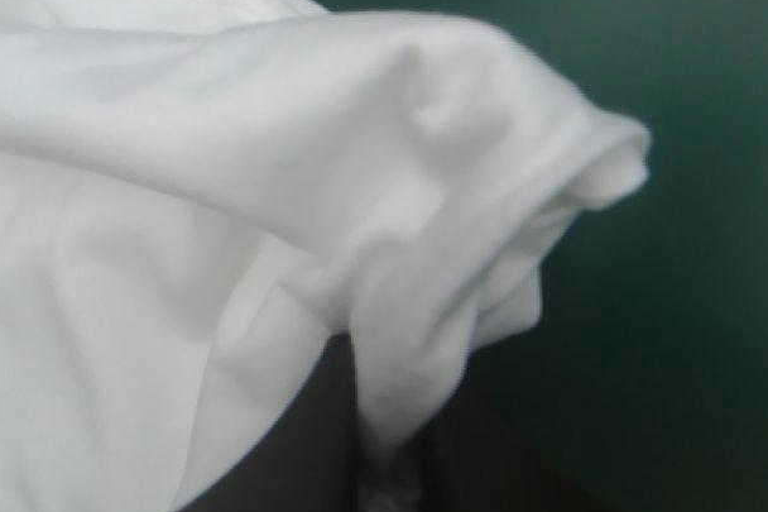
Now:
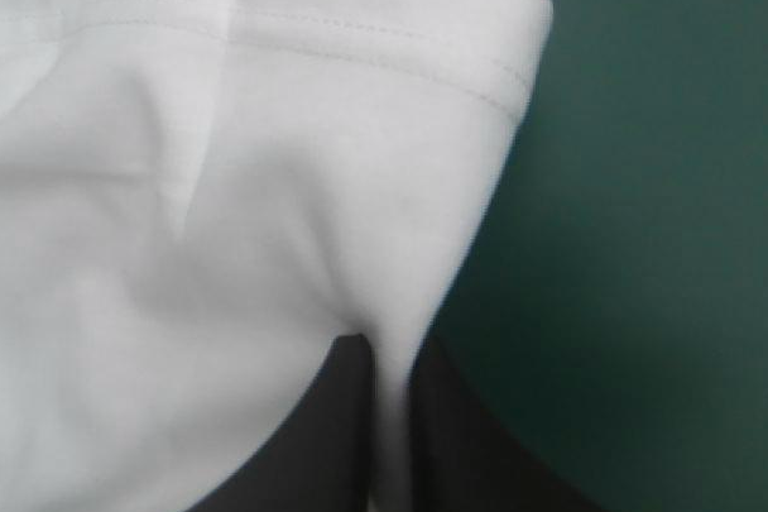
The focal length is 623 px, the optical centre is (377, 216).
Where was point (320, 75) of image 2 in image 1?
out of view
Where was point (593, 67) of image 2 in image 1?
out of view
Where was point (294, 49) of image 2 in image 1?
out of view
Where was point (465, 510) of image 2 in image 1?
on the gripper
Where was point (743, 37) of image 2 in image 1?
out of view
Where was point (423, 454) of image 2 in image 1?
on the gripper
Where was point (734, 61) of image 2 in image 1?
out of view
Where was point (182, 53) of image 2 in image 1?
out of view
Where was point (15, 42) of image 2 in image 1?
out of view
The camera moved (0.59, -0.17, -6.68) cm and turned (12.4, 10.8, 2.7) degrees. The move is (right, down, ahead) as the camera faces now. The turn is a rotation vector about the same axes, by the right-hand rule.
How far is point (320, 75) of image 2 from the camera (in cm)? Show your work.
Match in image 1: out of view, so can't triangulate
Depth ≈ 14.7 cm
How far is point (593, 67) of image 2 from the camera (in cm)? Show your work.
Match in image 1: out of view, so can't triangulate
Depth ≈ 16.6 cm
